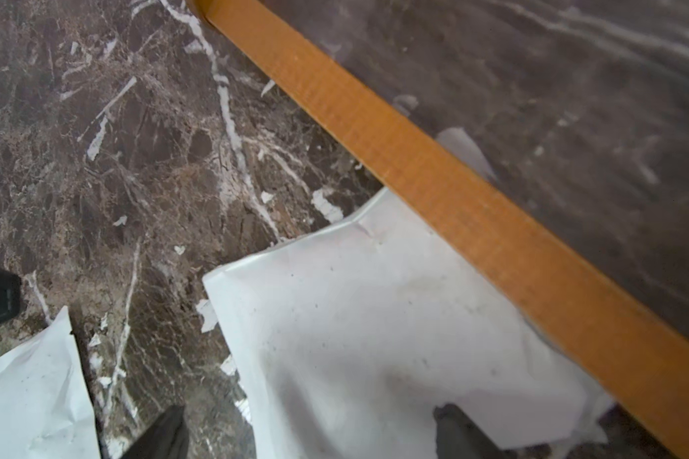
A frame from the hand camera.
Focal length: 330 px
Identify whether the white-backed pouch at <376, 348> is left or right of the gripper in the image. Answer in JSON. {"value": "right"}
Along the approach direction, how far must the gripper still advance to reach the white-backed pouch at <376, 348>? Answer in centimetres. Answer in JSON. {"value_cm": 2.5}
